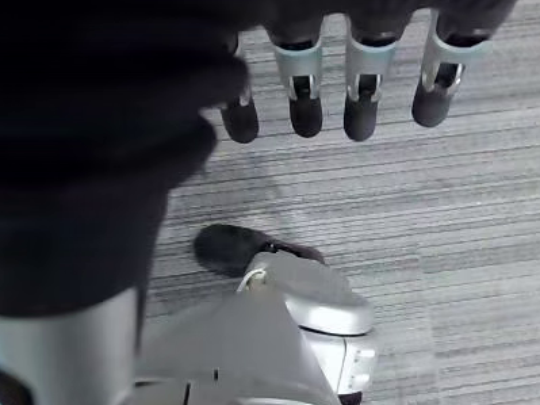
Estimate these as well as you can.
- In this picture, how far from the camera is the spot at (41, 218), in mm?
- 54 millimeters or so.
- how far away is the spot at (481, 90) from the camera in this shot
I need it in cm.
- 63.0 centimeters from the camera.
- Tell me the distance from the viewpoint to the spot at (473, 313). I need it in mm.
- 588 millimeters or so.
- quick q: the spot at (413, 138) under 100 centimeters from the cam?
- Yes
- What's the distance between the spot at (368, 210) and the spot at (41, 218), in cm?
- roughly 58.7 centimeters
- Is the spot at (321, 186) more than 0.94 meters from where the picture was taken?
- No
